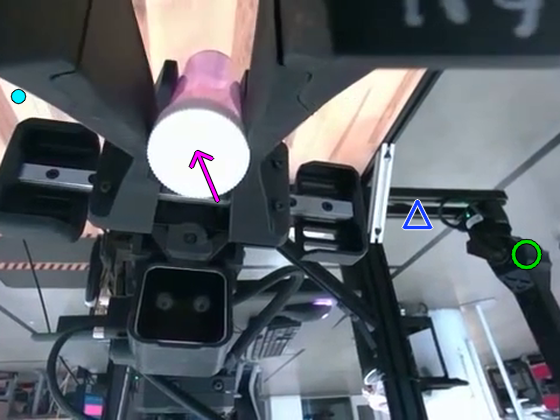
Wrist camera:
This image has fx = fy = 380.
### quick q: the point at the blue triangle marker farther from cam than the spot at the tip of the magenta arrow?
yep

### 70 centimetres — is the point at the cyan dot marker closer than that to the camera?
yep

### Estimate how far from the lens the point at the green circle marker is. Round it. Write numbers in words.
sixty-six centimetres

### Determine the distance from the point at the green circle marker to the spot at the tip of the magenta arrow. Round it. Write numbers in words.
seventy-one centimetres

